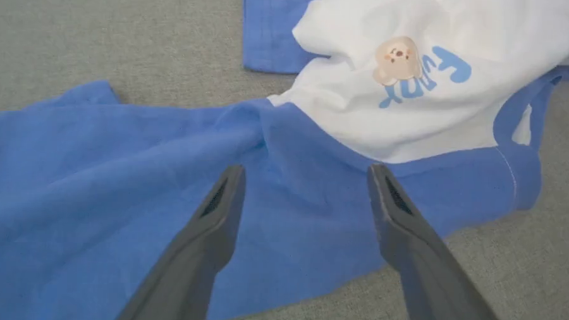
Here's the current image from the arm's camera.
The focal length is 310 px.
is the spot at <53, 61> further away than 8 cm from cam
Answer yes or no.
Yes
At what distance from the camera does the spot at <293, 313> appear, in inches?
5.9
